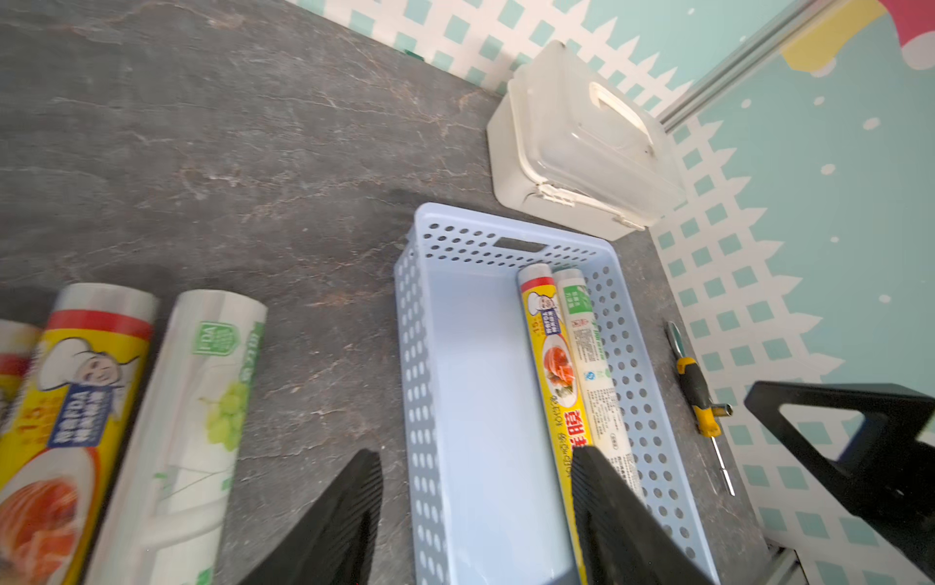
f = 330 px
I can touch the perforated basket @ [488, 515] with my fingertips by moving 1.5 centimeters right, 20.4 centimeters down and 10.5 centimeters forward.
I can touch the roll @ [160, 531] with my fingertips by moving 15.0 centimeters left, 8.3 centimeters down and 2.8 centimeters forward.
